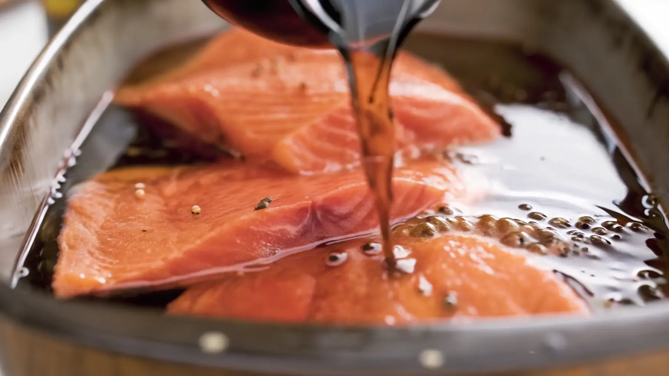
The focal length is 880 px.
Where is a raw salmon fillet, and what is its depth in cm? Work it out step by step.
Pixel: (382, 294)
Endpoints: (168, 307), (566, 284)
Size in pixels = √((566 − 168)² + (307 − 284)²) = 399 px
True size ≈ 11.5 cm
Depth = focal length × true size / size in pixels = 880 × 11.5 / 399 = 25.4 cm
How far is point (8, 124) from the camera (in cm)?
27.2
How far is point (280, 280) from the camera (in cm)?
26.1
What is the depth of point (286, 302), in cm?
25.3
